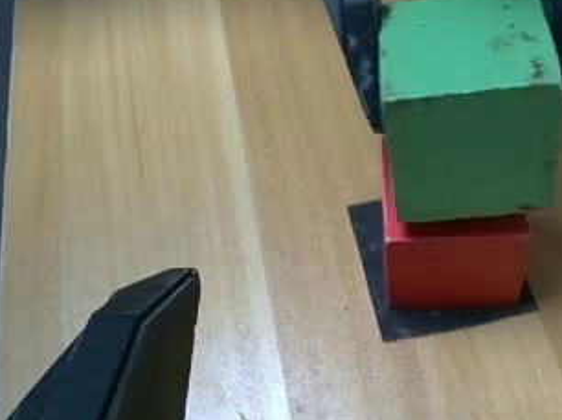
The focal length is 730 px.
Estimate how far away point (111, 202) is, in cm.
25.9
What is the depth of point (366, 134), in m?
0.264
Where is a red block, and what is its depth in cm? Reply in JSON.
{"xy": [450, 265], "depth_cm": 20.4}
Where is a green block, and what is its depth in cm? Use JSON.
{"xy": [471, 74], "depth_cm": 16.1}
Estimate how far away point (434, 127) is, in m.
0.165
